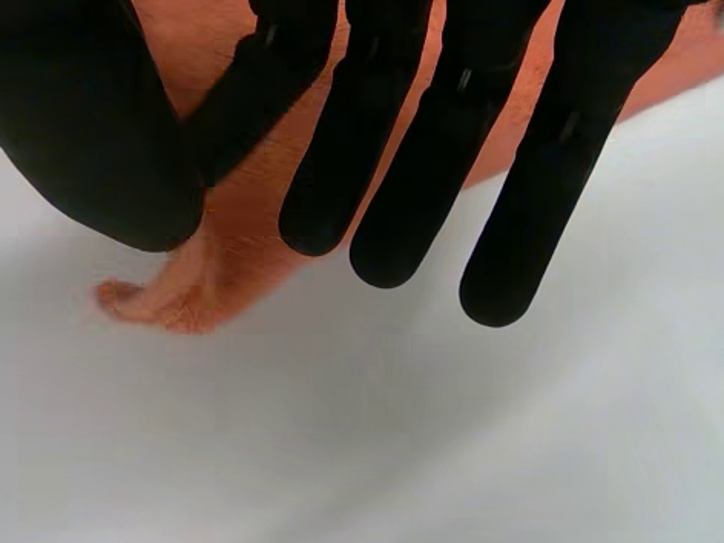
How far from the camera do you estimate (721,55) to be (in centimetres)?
27.6

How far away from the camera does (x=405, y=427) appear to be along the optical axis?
0.241 metres

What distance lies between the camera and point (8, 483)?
20.7 centimetres

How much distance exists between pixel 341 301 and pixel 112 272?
3.40 inches

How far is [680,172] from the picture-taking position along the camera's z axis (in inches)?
10.61

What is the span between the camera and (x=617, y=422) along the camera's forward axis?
261 millimetres

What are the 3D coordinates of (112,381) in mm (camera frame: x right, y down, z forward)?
(-93, 41, 216)

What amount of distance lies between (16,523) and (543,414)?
0.210m

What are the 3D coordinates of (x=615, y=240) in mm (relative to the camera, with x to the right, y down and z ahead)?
(105, -13, 262)

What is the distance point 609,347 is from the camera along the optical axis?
0.261m

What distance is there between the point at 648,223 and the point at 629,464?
0.335ft

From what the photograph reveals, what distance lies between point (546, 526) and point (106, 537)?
178mm

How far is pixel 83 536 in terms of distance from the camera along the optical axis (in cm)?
21.2

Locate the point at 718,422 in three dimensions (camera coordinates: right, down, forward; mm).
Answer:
(154, 66, 272)

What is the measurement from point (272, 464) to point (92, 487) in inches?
2.67

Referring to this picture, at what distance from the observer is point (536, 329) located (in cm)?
25.3

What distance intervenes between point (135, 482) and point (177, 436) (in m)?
0.023

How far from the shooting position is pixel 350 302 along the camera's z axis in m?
0.236
